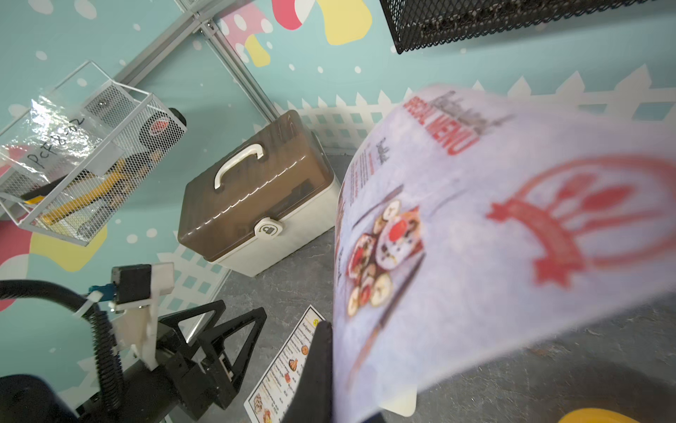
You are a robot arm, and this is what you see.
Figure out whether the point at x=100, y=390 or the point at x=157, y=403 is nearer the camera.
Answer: The point at x=100, y=390
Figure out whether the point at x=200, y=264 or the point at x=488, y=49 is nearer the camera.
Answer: The point at x=488, y=49
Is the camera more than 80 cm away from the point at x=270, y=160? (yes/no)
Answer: No
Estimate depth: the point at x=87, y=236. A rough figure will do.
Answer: About 39 cm
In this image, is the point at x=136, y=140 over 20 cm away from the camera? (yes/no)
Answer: Yes
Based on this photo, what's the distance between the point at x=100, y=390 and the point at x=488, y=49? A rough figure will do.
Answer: About 59 cm
